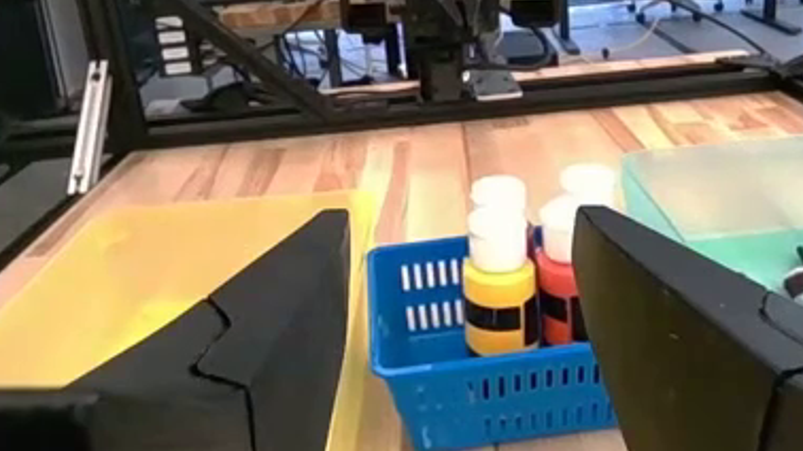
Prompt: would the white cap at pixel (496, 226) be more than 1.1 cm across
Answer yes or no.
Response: yes

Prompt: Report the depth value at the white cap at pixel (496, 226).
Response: 31.2 cm

